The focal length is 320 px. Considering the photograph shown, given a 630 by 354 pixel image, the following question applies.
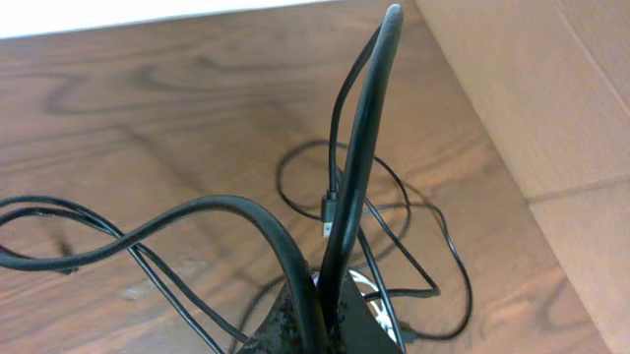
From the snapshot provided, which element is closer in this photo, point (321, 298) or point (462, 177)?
point (321, 298)

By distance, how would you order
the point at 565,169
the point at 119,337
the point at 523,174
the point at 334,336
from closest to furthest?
the point at 334,336 < the point at 119,337 < the point at 565,169 < the point at 523,174

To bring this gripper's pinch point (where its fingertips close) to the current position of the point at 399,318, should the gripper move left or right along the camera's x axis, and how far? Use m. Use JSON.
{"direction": "right", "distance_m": 0.103}

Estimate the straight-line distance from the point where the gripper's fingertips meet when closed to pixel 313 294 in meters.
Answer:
0.025

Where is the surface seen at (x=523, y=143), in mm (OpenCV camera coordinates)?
(312, -49, 469)

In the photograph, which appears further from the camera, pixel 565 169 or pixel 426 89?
pixel 426 89

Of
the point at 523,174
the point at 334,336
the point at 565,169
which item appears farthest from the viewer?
the point at 523,174

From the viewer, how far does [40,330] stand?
0.926 ft

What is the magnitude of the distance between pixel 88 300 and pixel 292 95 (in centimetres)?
32.3

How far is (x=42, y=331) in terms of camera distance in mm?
283

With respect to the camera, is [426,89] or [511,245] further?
[426,89]

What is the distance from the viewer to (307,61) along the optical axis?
460 mm

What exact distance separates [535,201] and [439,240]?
182mm

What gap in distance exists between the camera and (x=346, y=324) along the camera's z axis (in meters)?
0.065

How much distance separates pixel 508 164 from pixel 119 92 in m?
0.557

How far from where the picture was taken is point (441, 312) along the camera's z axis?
0.395 m

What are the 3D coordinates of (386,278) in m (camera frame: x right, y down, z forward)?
(0.090, 0.126, 0.389)

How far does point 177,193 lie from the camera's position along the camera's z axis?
0.352 m

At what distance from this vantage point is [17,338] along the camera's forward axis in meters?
0.276

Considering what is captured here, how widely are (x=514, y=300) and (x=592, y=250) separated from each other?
0.125 m

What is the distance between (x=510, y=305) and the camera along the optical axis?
0.428 metres

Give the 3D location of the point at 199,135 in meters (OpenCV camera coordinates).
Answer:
(-0.134, -0.048, 0.380)

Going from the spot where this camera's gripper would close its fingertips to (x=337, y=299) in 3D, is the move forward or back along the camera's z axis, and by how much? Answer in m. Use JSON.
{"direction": "back", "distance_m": 0.022}

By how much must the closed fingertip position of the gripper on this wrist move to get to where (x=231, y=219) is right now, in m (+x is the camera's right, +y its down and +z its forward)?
(-0.090, 0.015, 0.265)

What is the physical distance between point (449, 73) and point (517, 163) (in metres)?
0.182

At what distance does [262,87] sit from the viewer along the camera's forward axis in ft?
1.395

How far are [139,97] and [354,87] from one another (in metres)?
0.285
